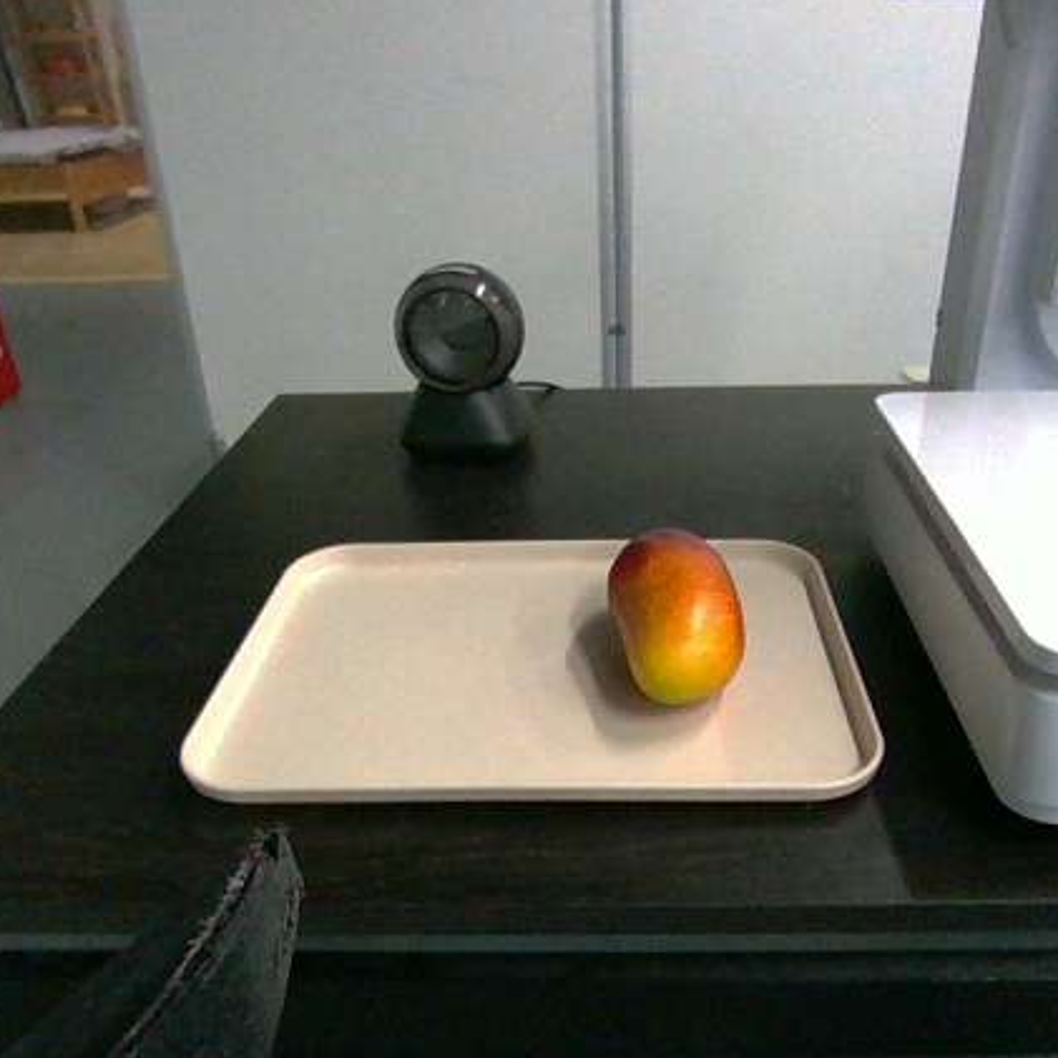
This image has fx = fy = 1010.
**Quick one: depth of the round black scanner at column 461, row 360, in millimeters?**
723

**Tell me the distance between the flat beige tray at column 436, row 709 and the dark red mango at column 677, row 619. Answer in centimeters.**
12.3

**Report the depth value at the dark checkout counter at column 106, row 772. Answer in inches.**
17.5

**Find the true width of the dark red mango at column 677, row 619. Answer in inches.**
2.3

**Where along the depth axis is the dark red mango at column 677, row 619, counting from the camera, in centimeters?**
45.0

